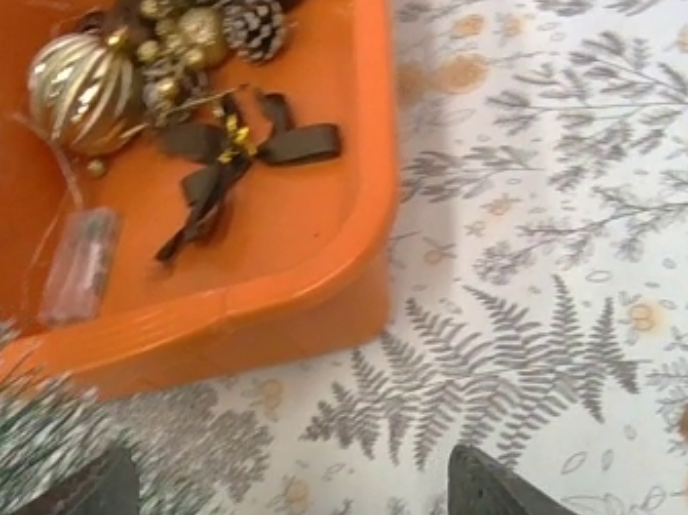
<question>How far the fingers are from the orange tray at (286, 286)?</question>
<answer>16.6 cm</answer>
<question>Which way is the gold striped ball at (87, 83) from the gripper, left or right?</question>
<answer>left</answer>
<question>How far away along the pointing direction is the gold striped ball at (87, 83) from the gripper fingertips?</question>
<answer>37.1 cm</answer>
